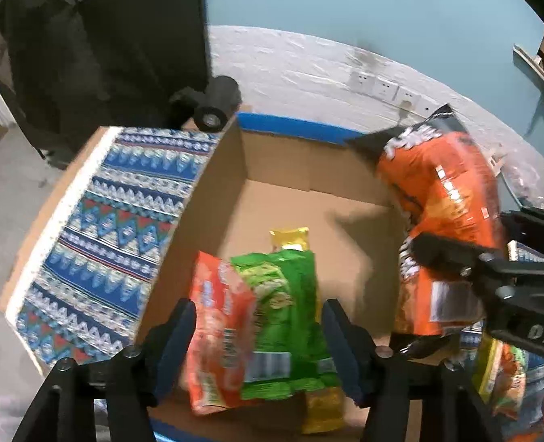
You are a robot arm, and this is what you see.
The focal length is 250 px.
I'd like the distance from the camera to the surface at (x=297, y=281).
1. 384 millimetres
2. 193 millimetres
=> 2
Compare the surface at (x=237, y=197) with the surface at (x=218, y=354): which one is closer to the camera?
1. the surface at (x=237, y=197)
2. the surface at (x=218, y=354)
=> 2
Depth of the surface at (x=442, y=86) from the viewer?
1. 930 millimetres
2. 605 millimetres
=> 2
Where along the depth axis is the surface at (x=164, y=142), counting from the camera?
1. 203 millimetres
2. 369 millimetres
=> 2
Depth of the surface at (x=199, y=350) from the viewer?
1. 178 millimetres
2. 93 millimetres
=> 1
